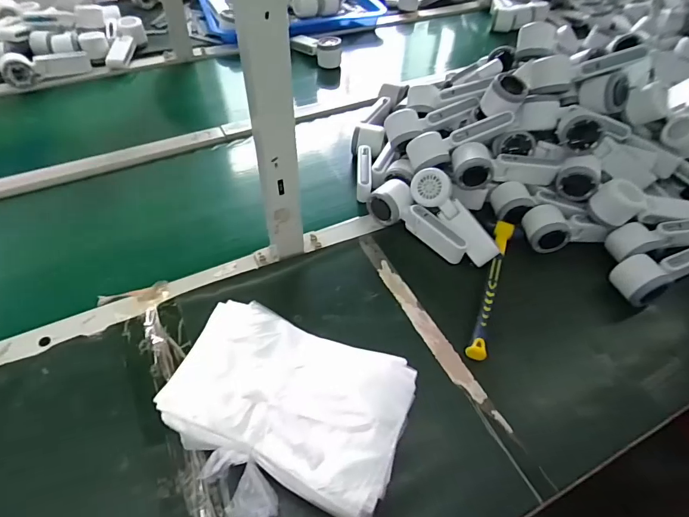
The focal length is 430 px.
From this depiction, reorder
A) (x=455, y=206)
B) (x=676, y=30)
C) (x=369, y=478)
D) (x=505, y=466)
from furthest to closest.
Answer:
(x=676, y=30) → (x=455, y=206) → (x=505, y=466) → (x=369, y=478)

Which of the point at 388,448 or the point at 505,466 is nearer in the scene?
the point at 388,448

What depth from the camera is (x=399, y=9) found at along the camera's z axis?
121.5 centimetres

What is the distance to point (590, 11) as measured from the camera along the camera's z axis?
1.167 meters

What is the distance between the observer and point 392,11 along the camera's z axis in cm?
122.7

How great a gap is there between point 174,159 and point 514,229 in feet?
1.920

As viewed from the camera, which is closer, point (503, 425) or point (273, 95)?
point (273, 95)

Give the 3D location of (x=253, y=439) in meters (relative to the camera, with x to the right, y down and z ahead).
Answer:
(-0.089, 0.176, 0.413)

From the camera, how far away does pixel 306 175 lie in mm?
802

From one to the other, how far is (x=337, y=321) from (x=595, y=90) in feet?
1.756

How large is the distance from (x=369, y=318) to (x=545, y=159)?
39.2cm

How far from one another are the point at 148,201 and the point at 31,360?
11.91 inches

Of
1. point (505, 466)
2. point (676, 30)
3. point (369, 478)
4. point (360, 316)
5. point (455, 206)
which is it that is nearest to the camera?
point (369, 478)

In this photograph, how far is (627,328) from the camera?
22.96 inches

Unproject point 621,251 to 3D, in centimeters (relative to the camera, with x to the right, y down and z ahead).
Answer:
(39.6, -0.9, 61.1)

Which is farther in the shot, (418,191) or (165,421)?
(418,191)

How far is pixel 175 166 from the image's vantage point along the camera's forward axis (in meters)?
0.743

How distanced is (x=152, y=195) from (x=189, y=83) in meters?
0.488

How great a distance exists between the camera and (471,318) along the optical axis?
0.559 meters

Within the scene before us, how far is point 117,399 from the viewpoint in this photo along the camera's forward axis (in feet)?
1.607

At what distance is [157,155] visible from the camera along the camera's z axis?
2.493ft

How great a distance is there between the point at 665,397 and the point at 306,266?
1.554 feet

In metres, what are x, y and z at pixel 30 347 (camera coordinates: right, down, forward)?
(-0.385, 0.110, 0.521)
